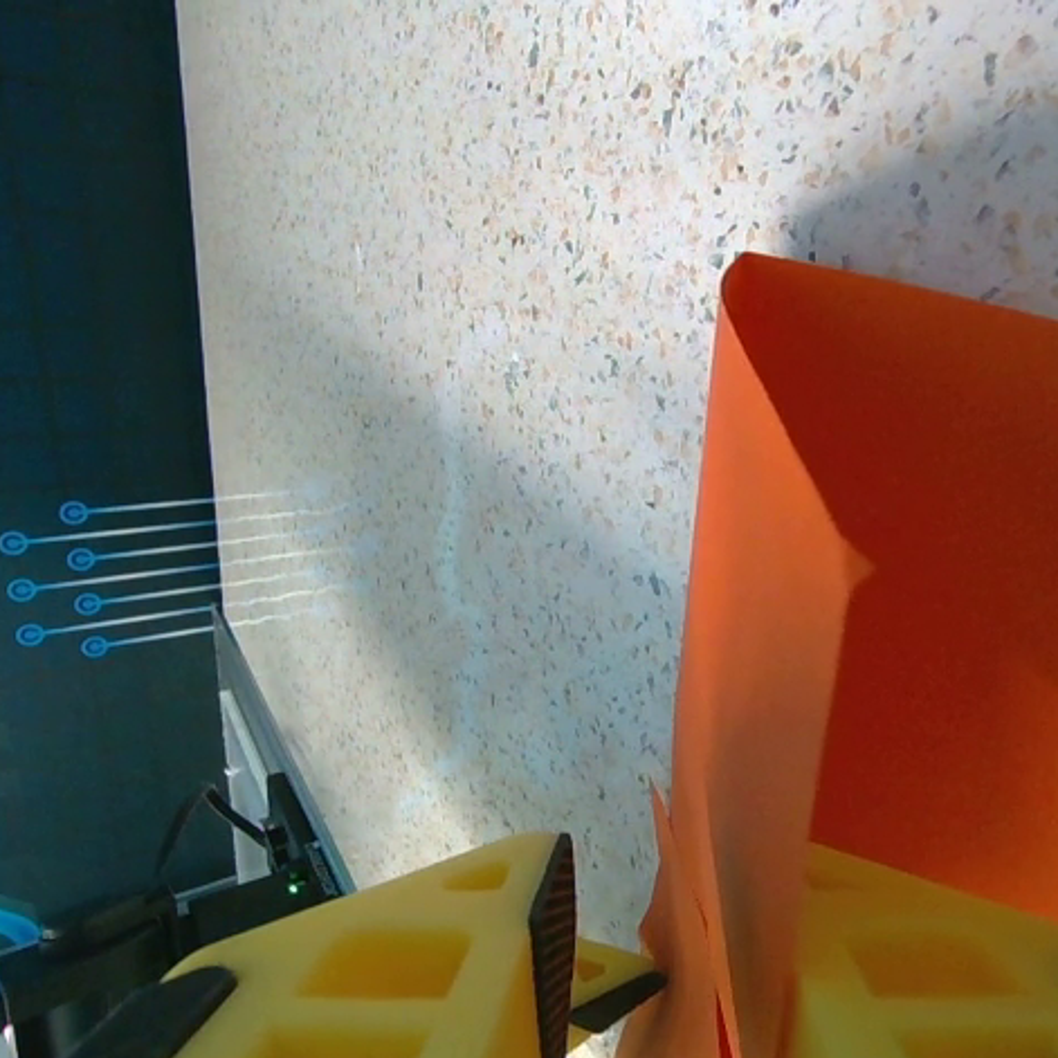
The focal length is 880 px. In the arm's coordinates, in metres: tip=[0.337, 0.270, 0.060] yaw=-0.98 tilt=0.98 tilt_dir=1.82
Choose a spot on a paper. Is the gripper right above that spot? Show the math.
Paper: at (1041, 677)
Spot straight below the gripper: (891, 780)
Offset right in the picture ≈ 0.017 m
Offset up in the picture ≈ 0.018 m
Picture right, in the arm's axes = (cos(yaw), sin(yaw)) = (cos(-0.98), sin(-0.98)) = (0.557, -0.830)
Picture up, in the arm's axes = (-sin(yaw), cos(yaw)) = (0.830, 0.557)
Move = offset right · picture right + offset up · picture up = 0.017 · (0.557, -0.830) + 0.018 · (0.830, 0.557) = (0.024, -0.004) m
Goal = tip + move = (0.337, 0.270) + (0.024, -0.004) = (0.361, 0.266) m
Length of the move = √(0.024² + (-0.004)²) = 0.024 m
Lined up (within 0.02 m)? 0.024 ≥ 0.02, so no
